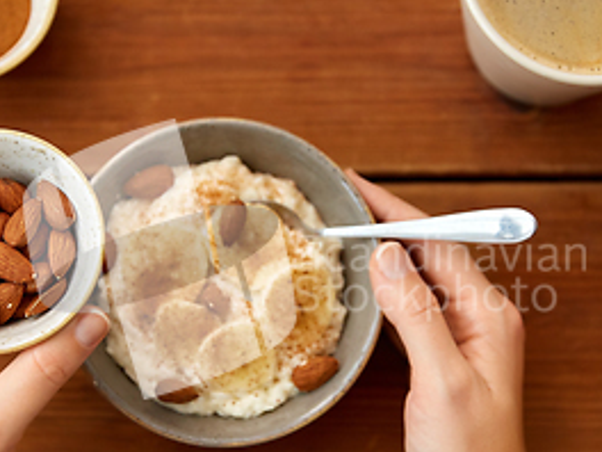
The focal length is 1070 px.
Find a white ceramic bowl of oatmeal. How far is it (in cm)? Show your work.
Location: (238, 277)
Edges: (226, 446), (233, 119)
Size in the image = sqrt((233 - 226)^2 + (446 - 119)^2) = 327 px
Real size ≈ 14.1 cm
Distance = focal length * real size / size in the image = 1070 * 14.1 / 327 = 46.1 cm
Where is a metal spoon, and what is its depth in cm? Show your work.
Location: (429, 227)
Edges: (251, 204), (537, 229)
Size in the image = sqrt((537 - 251)^2 + (229 - 204)^2) = 287 px
Real size ≈ 11.0 cm
Distance = focal length * real size / size in the image = 1070 * 11.0 / 287 = 41.0 cm
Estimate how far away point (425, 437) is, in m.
0.460
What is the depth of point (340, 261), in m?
0.488
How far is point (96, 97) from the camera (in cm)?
51.8
